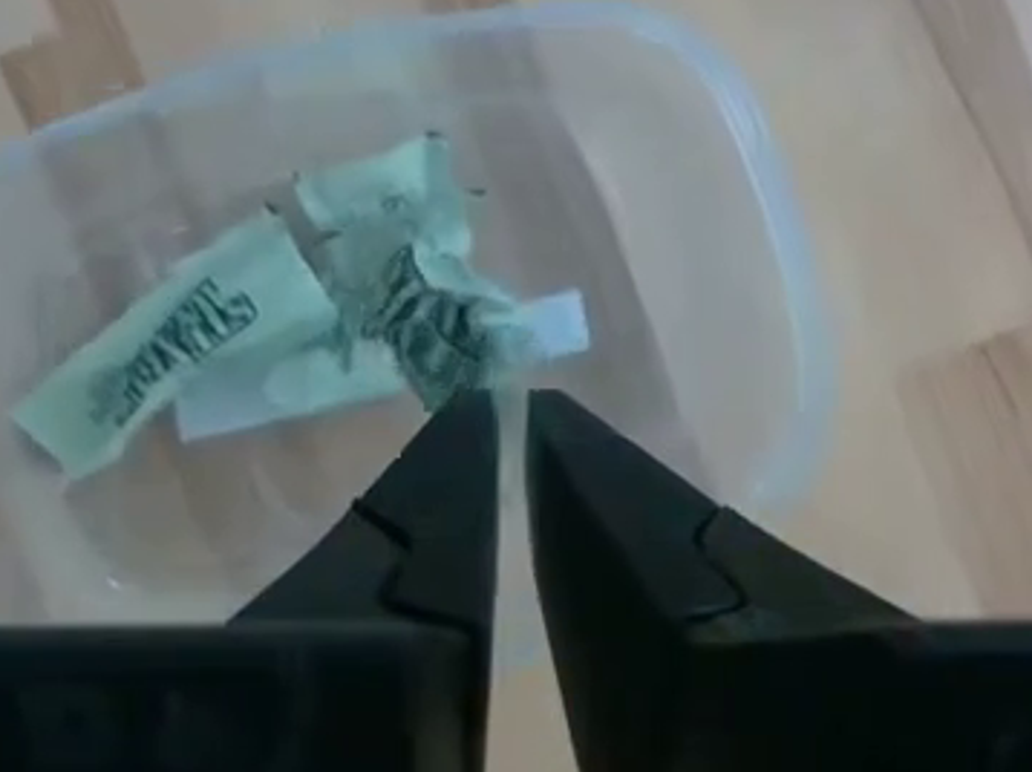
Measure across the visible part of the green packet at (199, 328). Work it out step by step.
Physical span ≈ 6.1 cm
Edges: (28, 433), (306, 263)
Apparent span = √((306 - 28)² + (433 - 263)²) = 326 px
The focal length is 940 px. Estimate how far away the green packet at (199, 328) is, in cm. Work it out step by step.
Depth = focal length × physical span / apparent span = 940 × 6.1 / 326 = 17.6 cm
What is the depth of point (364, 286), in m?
0.174
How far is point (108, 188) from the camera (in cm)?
18.1
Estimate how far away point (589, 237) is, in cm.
19.0
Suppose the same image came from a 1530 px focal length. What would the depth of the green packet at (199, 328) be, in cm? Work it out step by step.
Depth = focal length × physical span / apparent span = 1530 × 6.1 / 326 = 28.6 cm
